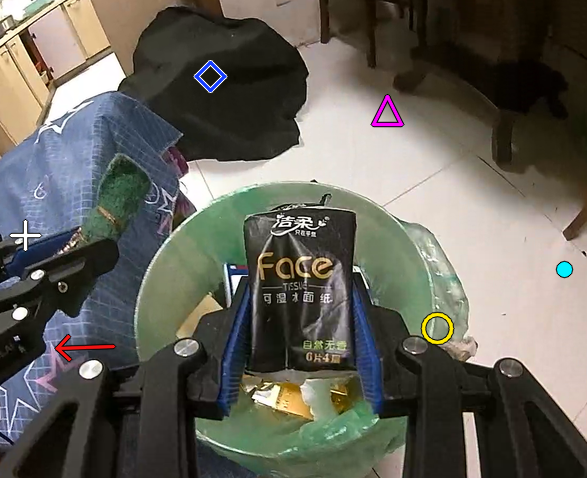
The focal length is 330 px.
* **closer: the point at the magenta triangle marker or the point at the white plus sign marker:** the point at the white plus sign marker
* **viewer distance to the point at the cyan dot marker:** 63 centimeters
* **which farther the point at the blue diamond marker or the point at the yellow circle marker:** the point at the blue diamond marker
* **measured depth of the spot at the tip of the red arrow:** 22 centimeters
